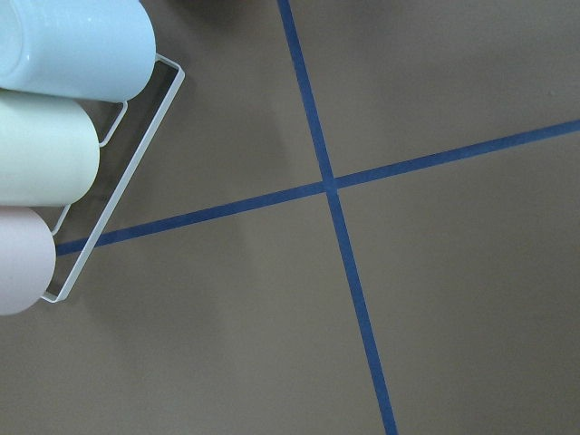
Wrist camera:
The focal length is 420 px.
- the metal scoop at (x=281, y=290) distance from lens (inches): not in this picture
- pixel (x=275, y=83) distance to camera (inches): 14.6
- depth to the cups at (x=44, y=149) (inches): 9.9
